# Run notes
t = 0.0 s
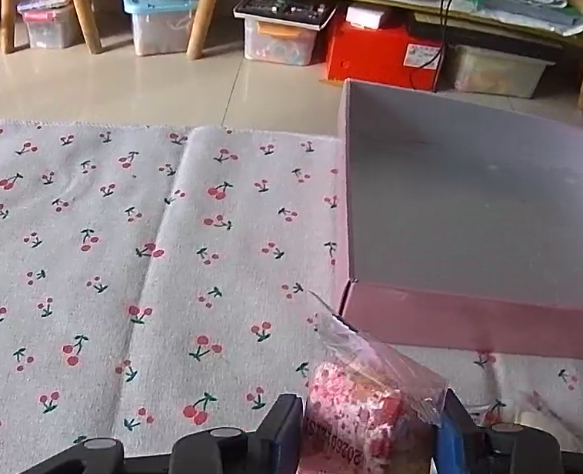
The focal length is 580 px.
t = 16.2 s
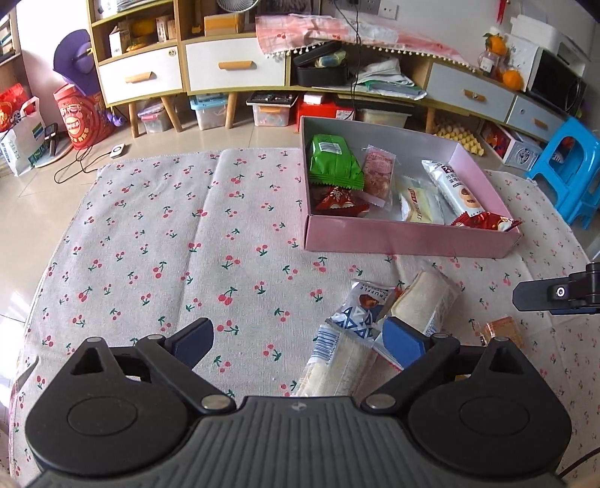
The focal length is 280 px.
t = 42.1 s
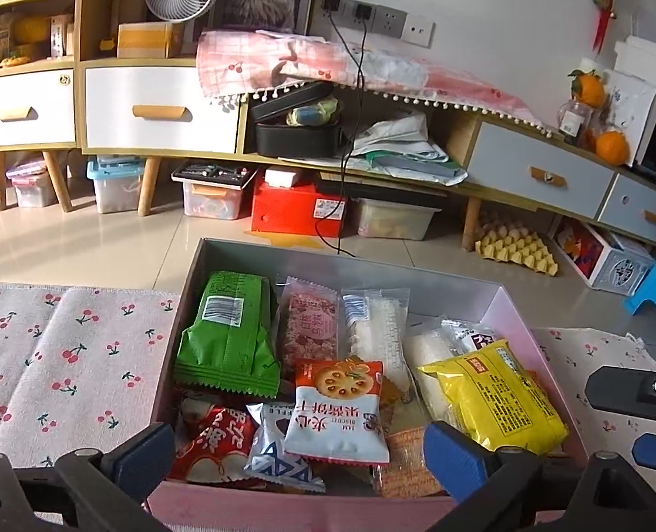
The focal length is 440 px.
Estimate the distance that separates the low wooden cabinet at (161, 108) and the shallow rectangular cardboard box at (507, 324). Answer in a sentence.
The shallow rectangular cardboard box at (507, 324) lies at a distance from the low wooden cabinet at (161, 108) of about 32.6 in.

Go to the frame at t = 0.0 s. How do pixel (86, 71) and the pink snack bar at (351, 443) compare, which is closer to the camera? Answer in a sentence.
Between pixel (86, 71) and the pink snack bar at (351, 443), the one closer to the camera is the pink snack bar at (351, 443).

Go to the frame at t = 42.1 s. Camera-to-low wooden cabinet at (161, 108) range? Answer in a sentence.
The range from the camera to the low wooden cabinet at (161, 108) is 33.9 in.

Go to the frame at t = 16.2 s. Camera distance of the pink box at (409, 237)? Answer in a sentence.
From where the picture was taken, the pink box at (409, 237) is about 9.5 in away.

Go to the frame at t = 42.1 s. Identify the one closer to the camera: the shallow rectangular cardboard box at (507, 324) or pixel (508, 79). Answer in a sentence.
Comparing the shallow rectangular cardboard box at (507, 324) with pixel (508, 79), the nearer to the camera is the shallow rectangular cardboard box at (507, 324).

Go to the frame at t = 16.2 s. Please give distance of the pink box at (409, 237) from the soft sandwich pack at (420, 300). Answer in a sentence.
The actual distance between the pink box at (409, 237) and the soft sandwich pack at (420, 300) is close to 2.7 in.

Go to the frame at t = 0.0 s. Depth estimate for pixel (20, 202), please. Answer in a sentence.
Relative to the camera, pixel (20, 202) sits at a depth of 13.8 in.

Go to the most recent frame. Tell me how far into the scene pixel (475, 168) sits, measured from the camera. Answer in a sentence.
The distance between the camera and pixel (475, 168) comes out to 39.9 in.

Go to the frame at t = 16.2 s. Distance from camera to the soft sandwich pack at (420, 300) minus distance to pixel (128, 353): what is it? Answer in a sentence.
The range offset of the soft sandwich pack at (420, 300) beyond pixel (128, 353) is 4.7 in.

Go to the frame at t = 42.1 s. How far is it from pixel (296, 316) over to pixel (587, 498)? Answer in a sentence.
Taking depth into account, pixel (296, 316) and pixel (587, 498) are 9.0 in apart.

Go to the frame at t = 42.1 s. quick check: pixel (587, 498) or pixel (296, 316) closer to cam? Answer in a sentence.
Between pixel (587, 498) and pixel (296, 316), the lens is nearest to pixel (587, 498).

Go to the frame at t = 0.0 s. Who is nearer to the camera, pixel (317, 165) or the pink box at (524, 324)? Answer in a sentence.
Between pixel (317, 165) and the pink box at (524, 324), the lens is nearest to the pink box at (524, 324).

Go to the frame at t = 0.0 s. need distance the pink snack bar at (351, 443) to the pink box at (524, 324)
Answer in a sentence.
The pink box at (524, 324) lies at a distance from the pink snack bar at (351, 443) of about 7.5 in.

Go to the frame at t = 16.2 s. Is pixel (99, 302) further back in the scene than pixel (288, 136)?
no

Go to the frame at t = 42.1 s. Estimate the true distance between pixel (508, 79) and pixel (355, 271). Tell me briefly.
Straight-line distance, pixel (508, 79) to pixel (355, 271): 44.0 in.

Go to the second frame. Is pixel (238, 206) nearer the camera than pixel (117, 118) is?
yes

